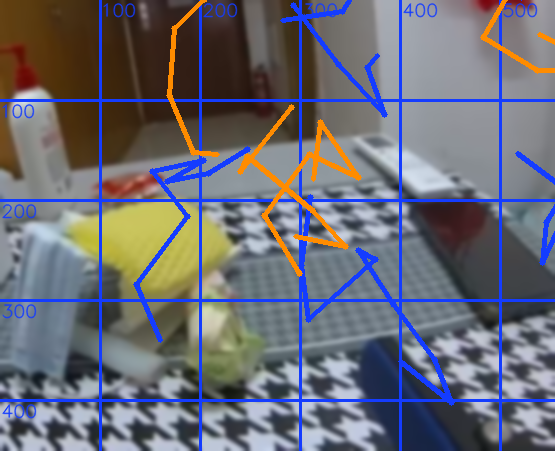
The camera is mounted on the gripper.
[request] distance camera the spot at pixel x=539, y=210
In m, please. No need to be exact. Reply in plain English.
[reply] 1.5 m, roughly.
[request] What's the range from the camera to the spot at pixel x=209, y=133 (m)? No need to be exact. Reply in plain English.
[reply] 3.4 m from the camera.
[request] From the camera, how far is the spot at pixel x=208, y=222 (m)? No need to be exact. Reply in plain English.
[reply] Looks like 0.3 m.
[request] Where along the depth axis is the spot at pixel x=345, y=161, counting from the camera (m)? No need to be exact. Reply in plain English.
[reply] About 0.5 m from the camera.
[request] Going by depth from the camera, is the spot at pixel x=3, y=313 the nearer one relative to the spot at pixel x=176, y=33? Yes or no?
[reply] yes
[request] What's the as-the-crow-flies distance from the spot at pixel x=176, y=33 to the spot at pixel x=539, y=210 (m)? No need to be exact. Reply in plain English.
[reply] 3.2 m
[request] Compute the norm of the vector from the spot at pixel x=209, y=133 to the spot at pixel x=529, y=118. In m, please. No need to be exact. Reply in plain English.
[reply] I get 2.5 m.
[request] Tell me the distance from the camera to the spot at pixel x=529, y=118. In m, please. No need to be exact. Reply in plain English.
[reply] That's 1.5 m.
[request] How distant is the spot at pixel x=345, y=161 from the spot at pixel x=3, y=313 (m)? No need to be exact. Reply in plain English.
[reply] Looks like 0.4 m.
